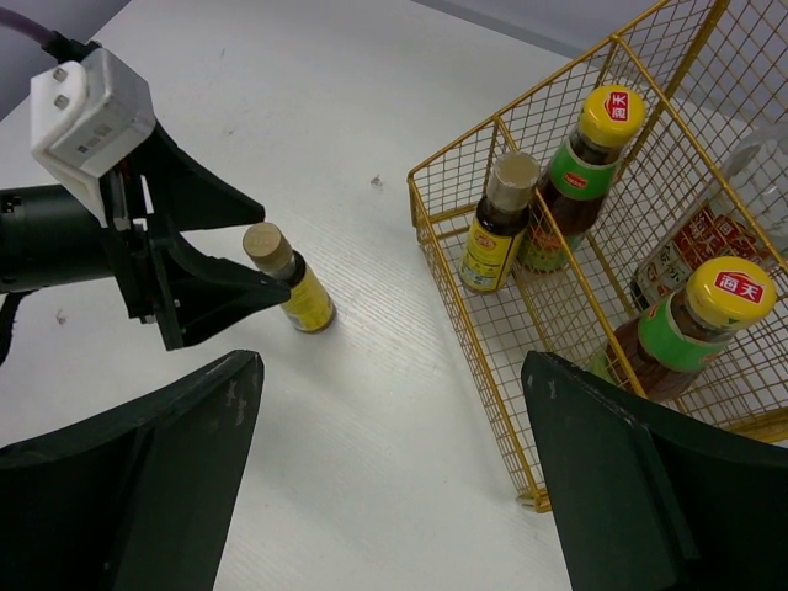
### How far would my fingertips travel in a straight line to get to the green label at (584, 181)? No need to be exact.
~21 cm

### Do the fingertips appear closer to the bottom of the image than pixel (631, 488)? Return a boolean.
false

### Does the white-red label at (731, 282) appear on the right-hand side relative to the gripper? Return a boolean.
true

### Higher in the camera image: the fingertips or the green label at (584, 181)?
the green label at (584, 181)

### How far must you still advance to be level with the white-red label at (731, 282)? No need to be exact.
~6 cm

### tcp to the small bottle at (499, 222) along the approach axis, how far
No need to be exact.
~17 cm

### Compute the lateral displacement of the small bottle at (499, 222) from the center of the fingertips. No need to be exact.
right: 7 cm

